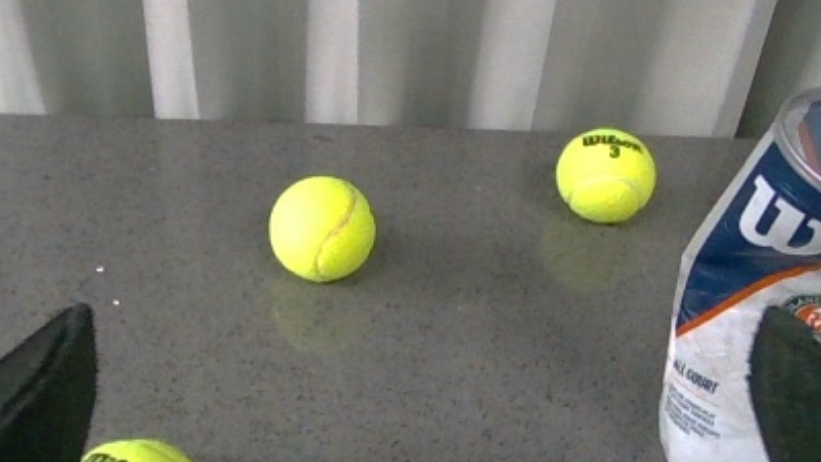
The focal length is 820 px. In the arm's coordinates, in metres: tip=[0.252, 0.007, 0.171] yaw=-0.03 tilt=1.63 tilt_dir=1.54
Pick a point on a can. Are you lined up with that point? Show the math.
Can: at (815, 300)
Going straight down, the gripper lands: below the image
Offset right in the image ≈ 0.182 m
Offset up in the image ≈ 0.183 m
Image right, in the arm's axes = (cos(yaw), sin(yaw)) = (cos(-0.03), sin(-0.03)) = (1.000, -0.030)
Image up, in the arm's axes = (-sin(yaw), cos(yaw)) = (0.030, 1.000)
Move = offset right * image right + offset up * image up = 0.182 * (1.000, -0.030) + 0.183 * (0.030, 1.000) = (0.187, 0.178) m
Target = tip + move = (0.252, 0.007) + (0.187, 0.178) = (0.439, 0.185) m
Length of the move = sqrt(0.187^2 + 0.178^2) = 0.258 m
Lined up (within 0.02 m)? 0.258 >= 0.02, so no
